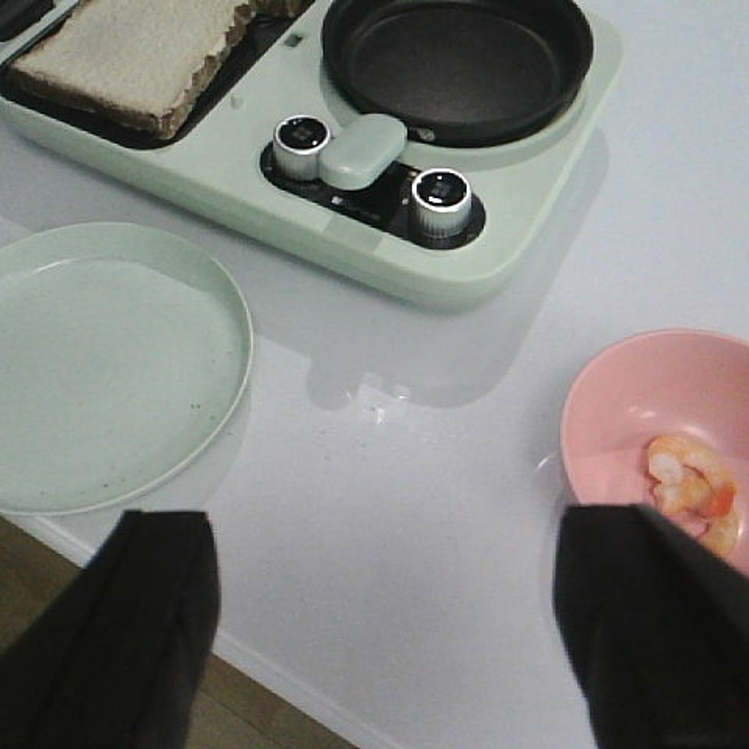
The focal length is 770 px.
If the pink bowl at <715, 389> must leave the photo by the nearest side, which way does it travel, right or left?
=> right
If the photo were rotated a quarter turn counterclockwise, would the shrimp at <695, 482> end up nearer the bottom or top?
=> top
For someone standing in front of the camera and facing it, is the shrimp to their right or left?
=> left
